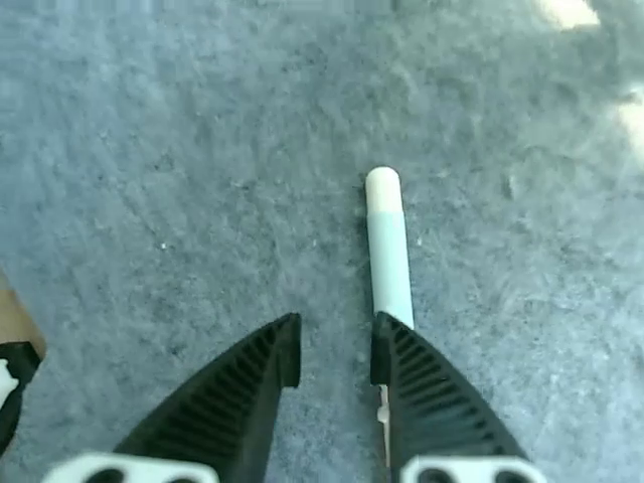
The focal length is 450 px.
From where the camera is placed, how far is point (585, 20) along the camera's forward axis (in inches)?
6.09

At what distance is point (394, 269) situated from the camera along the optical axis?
0.483 feet

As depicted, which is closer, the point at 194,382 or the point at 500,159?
the point at 194,382

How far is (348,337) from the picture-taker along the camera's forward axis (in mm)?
151

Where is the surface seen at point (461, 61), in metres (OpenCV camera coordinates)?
(0.043, -0.061, 0.154)

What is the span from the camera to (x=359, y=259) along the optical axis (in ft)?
0.499

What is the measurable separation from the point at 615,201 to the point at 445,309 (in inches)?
2.65

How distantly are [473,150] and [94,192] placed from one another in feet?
0.419

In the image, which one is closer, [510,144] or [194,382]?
[194,382]

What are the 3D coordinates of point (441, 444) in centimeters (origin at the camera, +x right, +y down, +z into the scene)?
(1.9, 3.6, 8.1)

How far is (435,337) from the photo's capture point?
151 millimetres

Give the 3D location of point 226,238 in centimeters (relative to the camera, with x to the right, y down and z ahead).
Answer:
(-3.6, -0.1, 15.2)

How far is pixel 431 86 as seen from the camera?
0.153 m

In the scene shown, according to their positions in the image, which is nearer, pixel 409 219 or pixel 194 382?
pixel 194 382

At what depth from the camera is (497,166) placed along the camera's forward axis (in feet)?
0.502

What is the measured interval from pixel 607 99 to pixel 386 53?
0.249 feet

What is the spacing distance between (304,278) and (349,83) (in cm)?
6.7

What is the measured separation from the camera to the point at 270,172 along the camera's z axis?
0.152m

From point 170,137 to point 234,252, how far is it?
0.145 ft

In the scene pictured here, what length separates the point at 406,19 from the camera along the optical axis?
0.505 feet

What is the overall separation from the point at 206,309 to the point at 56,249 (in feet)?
0.176
